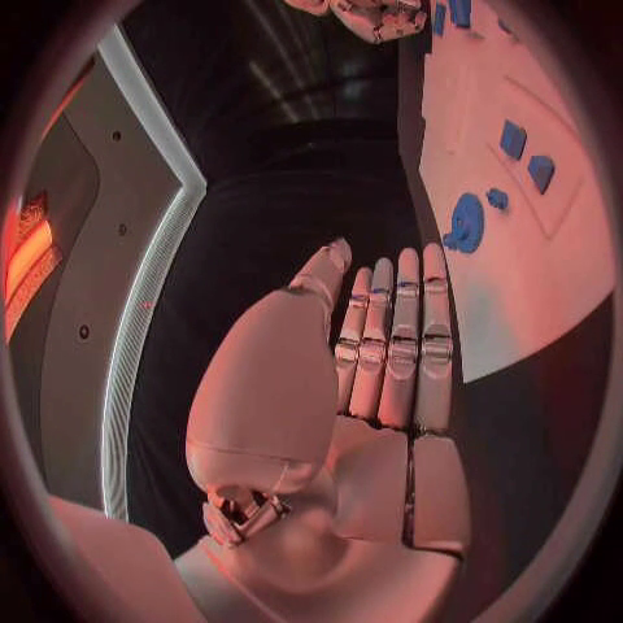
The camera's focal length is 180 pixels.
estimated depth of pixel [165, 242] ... 110.4 centimeters
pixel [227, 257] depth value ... 92.2 centimeters
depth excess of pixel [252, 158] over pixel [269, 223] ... 28.3 centimeters
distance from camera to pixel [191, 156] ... 109.2 centimeters
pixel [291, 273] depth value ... 74.8 centimeters
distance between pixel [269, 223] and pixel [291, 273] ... 32.4 centimeters
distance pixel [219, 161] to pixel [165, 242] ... 71.1 centimeters
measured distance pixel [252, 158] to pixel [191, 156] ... 58.6 centimeters
